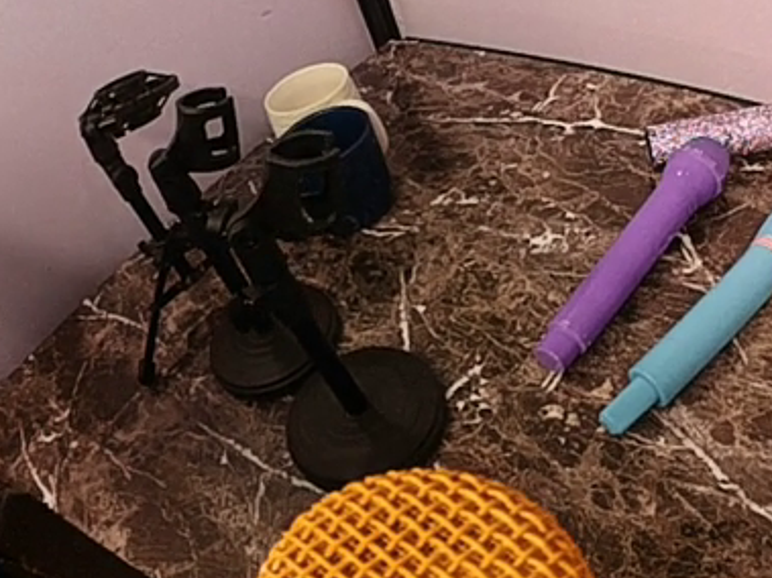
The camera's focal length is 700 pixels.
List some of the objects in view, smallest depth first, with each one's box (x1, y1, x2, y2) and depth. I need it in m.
1. dark blue mug: [265, 106, 393, 240], 0.337 m
2. black microphone stand: [226, 134, 448, 490], 0.460 m
3. purple microphone: [536, 138, 729, 374], 0.500 m
4. white mug: [265, 63, 389, 151], 0.672 m

